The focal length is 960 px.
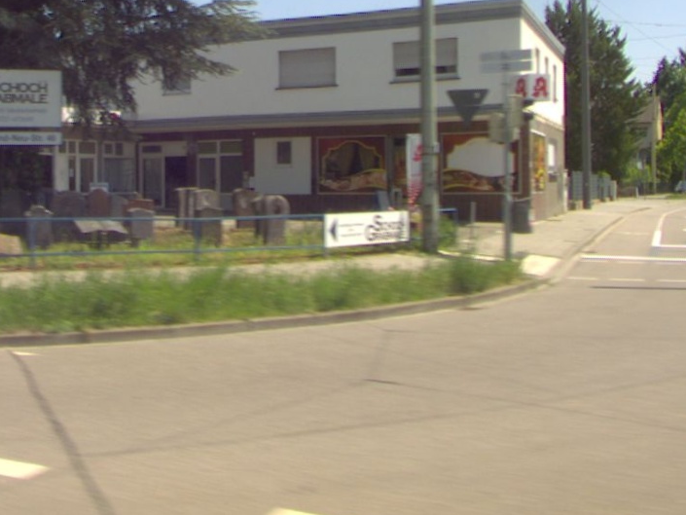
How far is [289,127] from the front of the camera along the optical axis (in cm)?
3667

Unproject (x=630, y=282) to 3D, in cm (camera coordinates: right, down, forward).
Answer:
(462, 37, 1776)

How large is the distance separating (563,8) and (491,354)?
74710mm

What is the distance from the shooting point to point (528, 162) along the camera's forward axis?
34.4 m

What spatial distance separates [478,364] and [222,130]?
29.4m

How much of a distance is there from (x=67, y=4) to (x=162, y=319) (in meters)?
10.9

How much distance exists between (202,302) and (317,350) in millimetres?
2110

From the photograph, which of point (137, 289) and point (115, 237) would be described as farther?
point (115, 237)

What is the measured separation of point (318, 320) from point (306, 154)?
2507 centimetres

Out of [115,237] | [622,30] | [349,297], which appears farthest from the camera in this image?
[622,30]

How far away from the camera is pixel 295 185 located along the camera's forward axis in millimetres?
36785

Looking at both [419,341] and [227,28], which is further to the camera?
[227,28]

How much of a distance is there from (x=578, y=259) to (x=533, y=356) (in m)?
13.3

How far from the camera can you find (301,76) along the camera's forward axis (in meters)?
34.5

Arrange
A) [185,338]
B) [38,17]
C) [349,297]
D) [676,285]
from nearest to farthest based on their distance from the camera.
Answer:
[185,338] < [349,297] < [676,285] < [38,17]

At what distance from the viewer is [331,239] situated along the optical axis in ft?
59.4

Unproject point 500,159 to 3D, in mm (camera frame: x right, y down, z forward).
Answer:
(5151, -3277, 34644)

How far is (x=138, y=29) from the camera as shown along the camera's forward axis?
21.5m

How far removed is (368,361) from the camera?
30.7 ft

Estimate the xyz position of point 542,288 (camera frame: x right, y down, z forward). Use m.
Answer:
(3.09, 0.45, 16.81)

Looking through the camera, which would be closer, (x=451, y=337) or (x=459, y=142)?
(x=451, y=337)

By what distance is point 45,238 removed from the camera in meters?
16.5

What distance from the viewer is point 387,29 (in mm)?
33361
